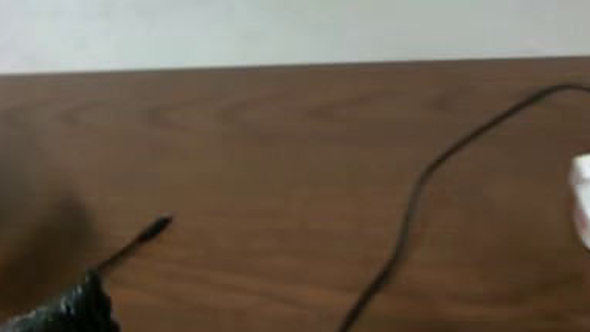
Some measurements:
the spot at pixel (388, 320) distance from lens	34 cm
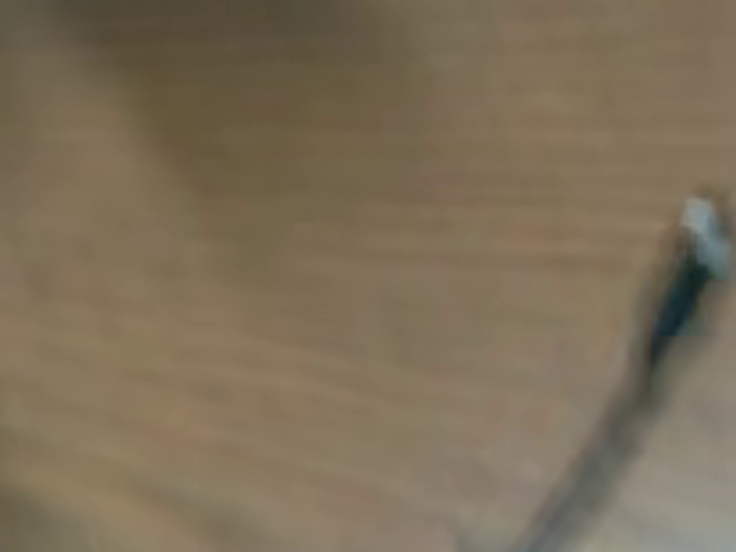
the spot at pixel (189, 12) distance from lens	32 cm
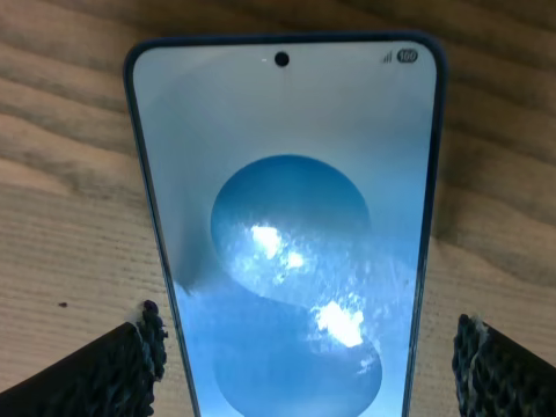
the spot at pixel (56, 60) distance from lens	10 cm
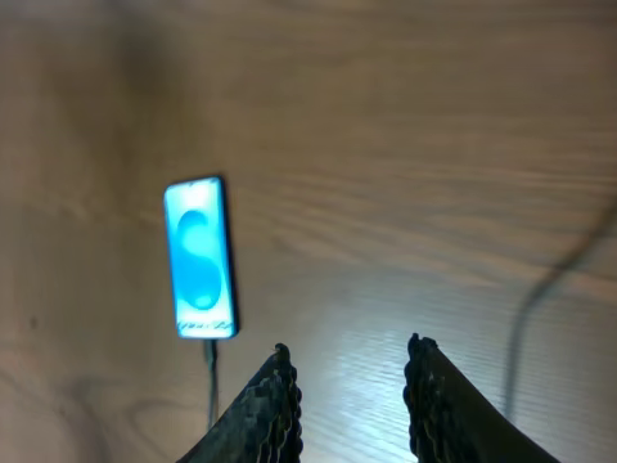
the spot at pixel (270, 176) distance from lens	39 cm
